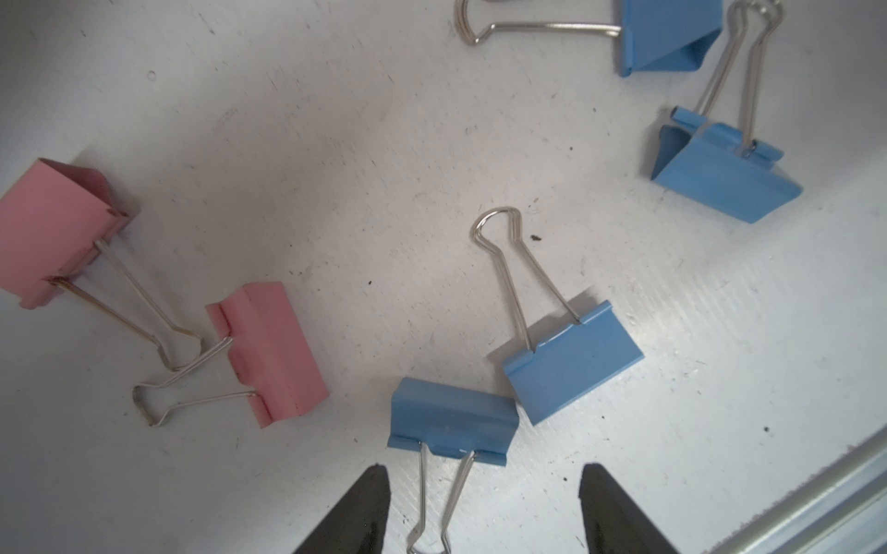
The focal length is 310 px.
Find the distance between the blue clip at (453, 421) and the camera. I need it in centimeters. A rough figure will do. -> It's about 12 centimeters away.
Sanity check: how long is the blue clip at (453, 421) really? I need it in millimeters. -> About 50 millimeters.
